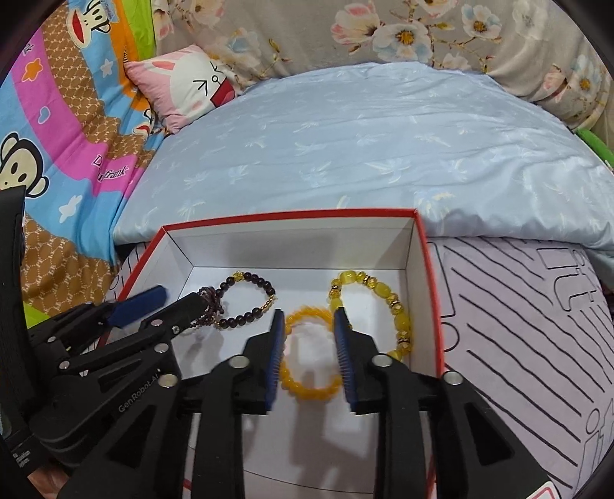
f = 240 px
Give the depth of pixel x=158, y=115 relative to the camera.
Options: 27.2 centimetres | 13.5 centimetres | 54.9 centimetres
54.9 centimetres
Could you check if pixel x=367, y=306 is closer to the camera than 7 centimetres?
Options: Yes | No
No
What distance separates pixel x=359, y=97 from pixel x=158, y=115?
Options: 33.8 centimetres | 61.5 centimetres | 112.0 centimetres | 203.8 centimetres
61.5 centimetres
